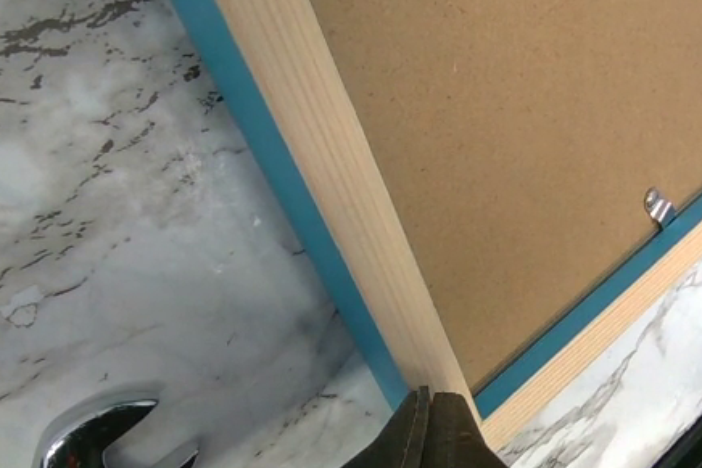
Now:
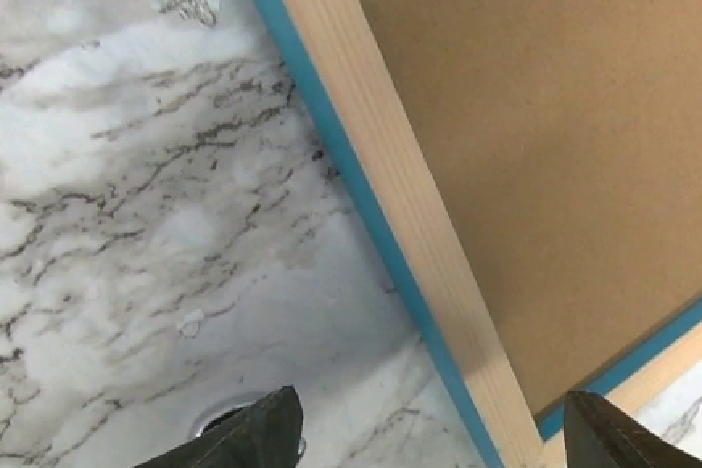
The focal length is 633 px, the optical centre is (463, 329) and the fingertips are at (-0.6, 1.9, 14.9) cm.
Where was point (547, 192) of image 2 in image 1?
[483, 126]
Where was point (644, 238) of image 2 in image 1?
[585, 183]
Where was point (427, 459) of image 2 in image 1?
[348, 448]
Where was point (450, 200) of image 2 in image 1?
[371, 135]
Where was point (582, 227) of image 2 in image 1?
[520, 169]
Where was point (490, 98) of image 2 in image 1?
[417, 3]
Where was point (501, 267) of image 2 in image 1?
[432, 219]
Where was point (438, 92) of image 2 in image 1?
out of view
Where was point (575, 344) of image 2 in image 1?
[512, 306]
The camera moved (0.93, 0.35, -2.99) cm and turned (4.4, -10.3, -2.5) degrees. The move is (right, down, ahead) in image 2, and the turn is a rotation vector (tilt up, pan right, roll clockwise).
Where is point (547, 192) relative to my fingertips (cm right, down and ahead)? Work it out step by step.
Match in image 1: (483, 126)
Lens distortion: small
With the camera's turn undone = (483, 126) rotated by (-4.4, 10.3, 2.5) degrees = (605, 178)
Parallax in x = 605 - 547 = 58 px
Pixels from centre = 605 - 463 = 142 px
Depth = (focal length * move right - pixels from centre * move ahead) / parallax = (633 * 0.93 - 142 * (-2.99)) / 58 = (588.69 - (-424.58)) / 58 = 1013.27 / 58 = 17.5 cm
Right of the camera = (x - centre x) * depth / focal length = (547 - 463) * 17.5 / 633 = 2.3 cm
Down from the camera = (y - centre y) * depth / focal length = (192 - 329) * 17.5 / 633 = -3.8 cm
Offset = (right, down, depth) - fingertips = (2.3, -3.8, 17.5) - (-0.6, 1.9, 14.9) = (2.9, -5.7, 2.6) cm
Would closing now pinch that exact spot? no
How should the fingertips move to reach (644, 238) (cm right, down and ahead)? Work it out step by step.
Match in image 1: (585, 183)
Lens distortion: small
With the camera's turn undone = (585, 183) rotated by (-4.4, 10.3, 2.5) degrees = (711, 235)
Parallax in x = 711 - 644 = 67 px
Pixels from centre = 711 - 463 = 248 px
Depth = (focal length * move right - pixels from centre * move ahead) / parallax = (633 * 0.93 - 248 * (-2.99)) / 67 = (588.69 - (-741.52)) / 67 = 1330.21 / 67 = 19.9 cm
Right of the camera = (x - centre x) * depth / focal length = (644 - 463) * 19.9 / 633 = 5.7 cm
Down from the camera = (y - centre y) * depth / focal length = (238 - 329) * 19.9 / 633 = -2.9 cm
Offset = (right, down, depth) - fingertips = (5.7, -2.9, 19.9) - (-0.6, 1.9, 14.9) = (6.3, -4.8, 5.0) cm
Would closing now pinch that exact spot? no
